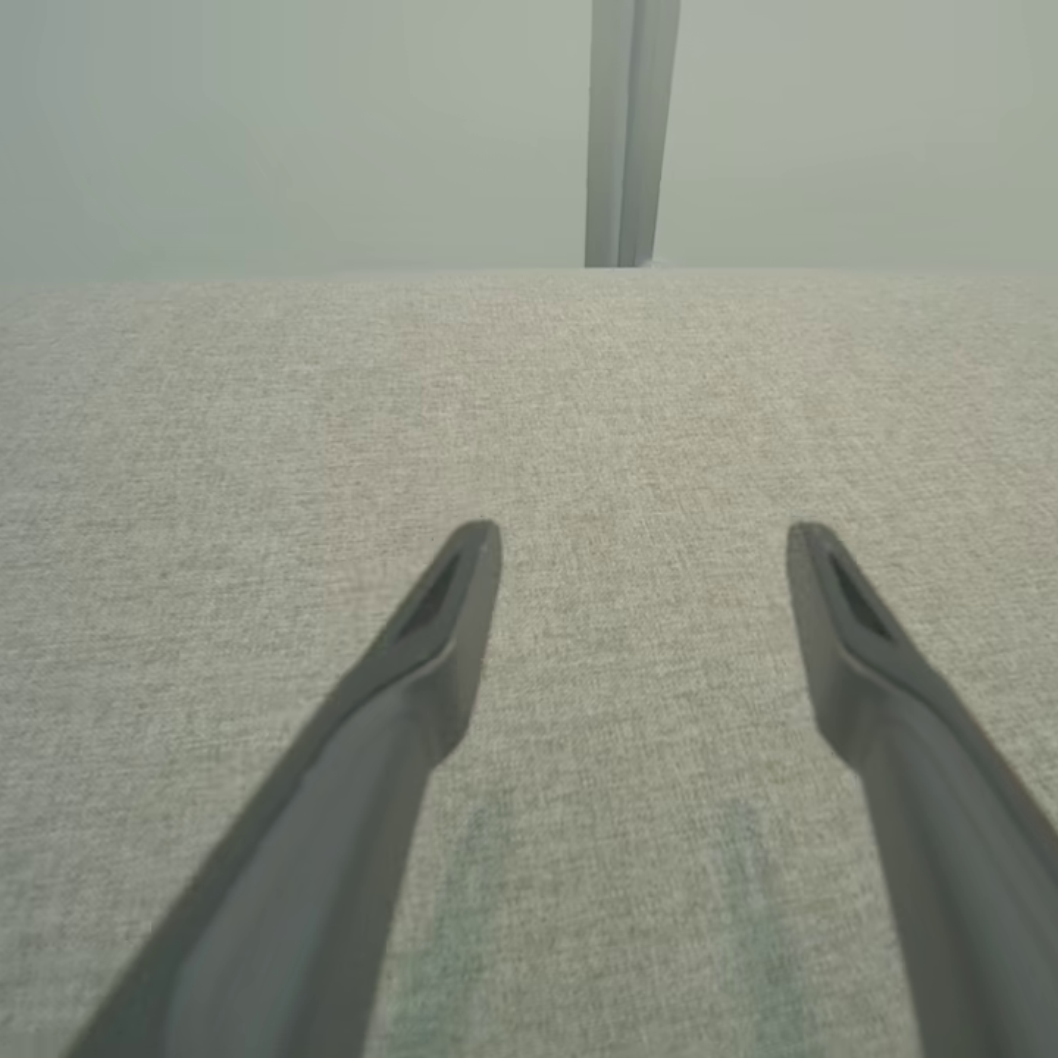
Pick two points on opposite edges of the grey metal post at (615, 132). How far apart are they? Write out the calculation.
Actual size ≈ 6.3 cm
Endpoints: (588, 131), (664, 135)
Size in pixels = √((664 − 588)² + (135 − 131)²) = 76 px
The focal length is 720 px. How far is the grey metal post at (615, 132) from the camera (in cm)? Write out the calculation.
Distance = focal length × actual size / size in pixels = 720 × 6.3 / 76 = 59.7 cm
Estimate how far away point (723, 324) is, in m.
0.28
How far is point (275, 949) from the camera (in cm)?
5.6
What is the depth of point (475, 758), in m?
0.14
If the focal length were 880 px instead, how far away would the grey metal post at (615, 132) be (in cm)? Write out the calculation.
Distance = focal length × actual size / size in pixels = 880 × 6.3 / 76 = 72.9 cm
